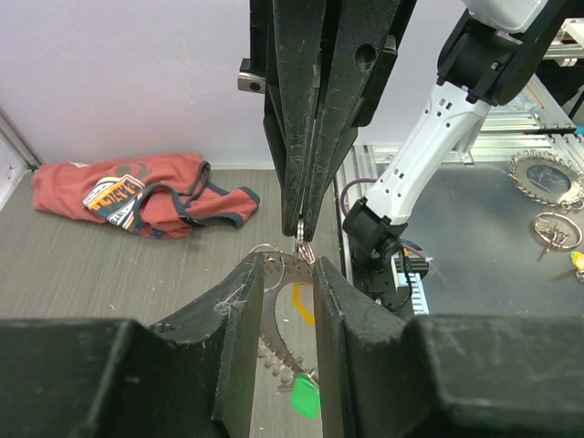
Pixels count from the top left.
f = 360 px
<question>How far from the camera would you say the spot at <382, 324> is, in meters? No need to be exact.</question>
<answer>0.08 meters</answer>
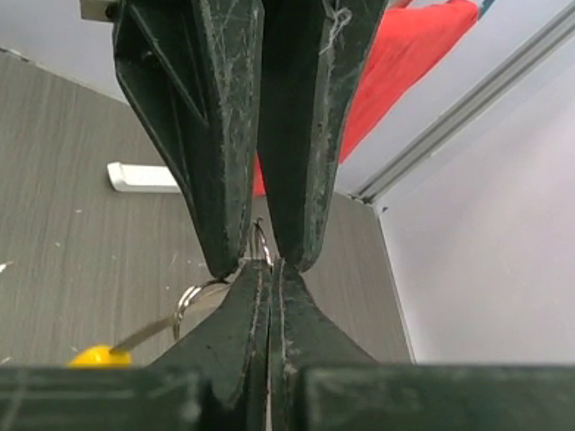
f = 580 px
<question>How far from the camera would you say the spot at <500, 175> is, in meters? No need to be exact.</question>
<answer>0.89 meters</answer>
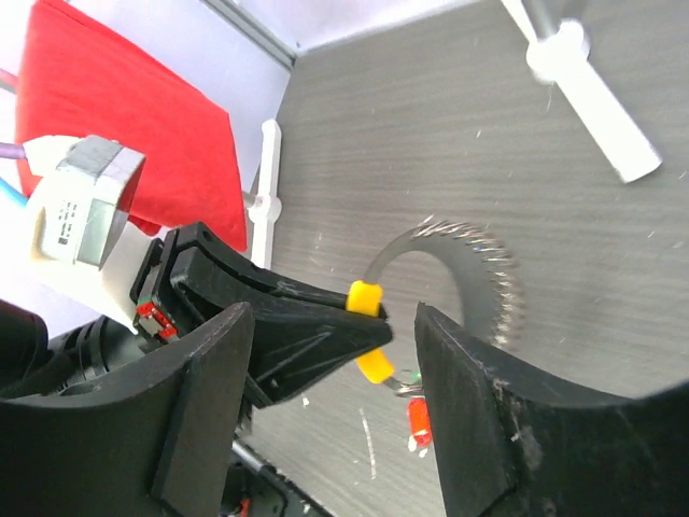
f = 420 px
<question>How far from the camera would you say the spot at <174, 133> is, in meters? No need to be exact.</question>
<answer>0.54 meters</answer>
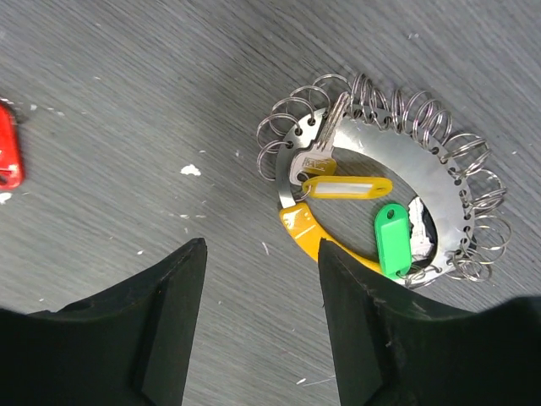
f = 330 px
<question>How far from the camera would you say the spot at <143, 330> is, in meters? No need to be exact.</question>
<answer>0.08 meters</answer>
